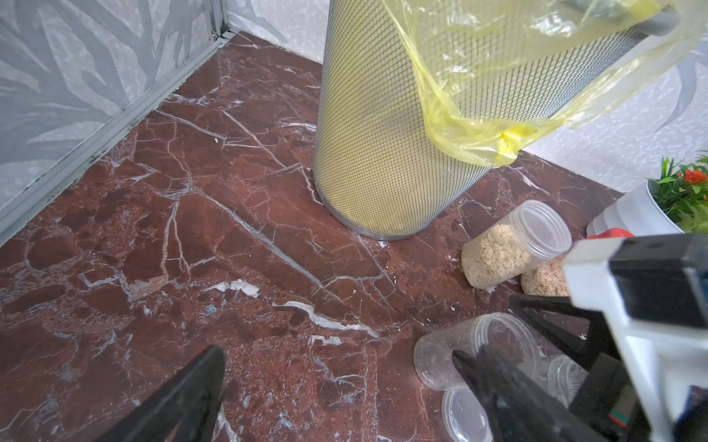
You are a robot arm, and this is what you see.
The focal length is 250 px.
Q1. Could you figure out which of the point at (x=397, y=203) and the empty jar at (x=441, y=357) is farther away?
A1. The point at (x=397, y=203).

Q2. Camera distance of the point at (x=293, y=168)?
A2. ~37.7cm.

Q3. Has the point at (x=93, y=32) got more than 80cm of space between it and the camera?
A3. No.

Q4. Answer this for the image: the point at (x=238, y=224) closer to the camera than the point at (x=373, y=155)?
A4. No.

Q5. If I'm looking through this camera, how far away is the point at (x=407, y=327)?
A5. ~30.5cm.

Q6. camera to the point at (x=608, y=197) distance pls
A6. ~59.5cm.

